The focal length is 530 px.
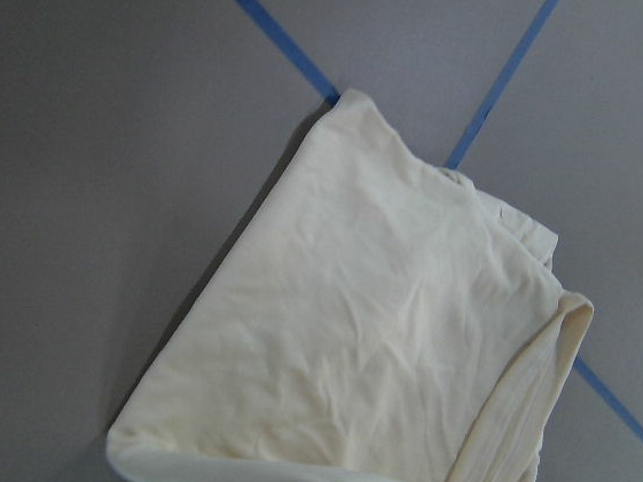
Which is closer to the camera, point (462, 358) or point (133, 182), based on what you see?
point (133, 182)

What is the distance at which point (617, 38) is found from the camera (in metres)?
0.461

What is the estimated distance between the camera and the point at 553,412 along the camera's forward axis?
431 mm

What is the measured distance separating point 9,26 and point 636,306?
0.511 meters

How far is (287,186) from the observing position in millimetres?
303

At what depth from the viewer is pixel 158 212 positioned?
0.903 ft

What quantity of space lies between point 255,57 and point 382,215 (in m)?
0.121

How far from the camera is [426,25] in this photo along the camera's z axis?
14.12 inches

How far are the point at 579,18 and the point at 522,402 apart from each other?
1.008ft

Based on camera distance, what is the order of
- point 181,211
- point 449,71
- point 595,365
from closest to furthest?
point 181,211 < point 449,71 < point 595,365

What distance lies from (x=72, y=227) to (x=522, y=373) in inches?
12.70

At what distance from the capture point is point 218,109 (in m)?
0.288

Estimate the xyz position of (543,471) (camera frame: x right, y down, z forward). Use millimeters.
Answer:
(179, 186, 430)

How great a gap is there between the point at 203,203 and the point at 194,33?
0.291 ft

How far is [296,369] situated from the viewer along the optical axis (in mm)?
307

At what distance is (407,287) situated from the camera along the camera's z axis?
1.141 ft

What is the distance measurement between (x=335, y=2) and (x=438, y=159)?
121 mm

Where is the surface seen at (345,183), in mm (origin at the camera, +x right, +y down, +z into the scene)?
(14, -34, 322)

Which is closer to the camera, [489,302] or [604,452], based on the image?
[489,302]

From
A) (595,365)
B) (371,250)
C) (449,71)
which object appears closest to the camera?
(371,250)

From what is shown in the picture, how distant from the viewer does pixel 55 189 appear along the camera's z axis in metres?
0.252

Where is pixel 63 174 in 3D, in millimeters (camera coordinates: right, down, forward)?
(-124, -32, 253)
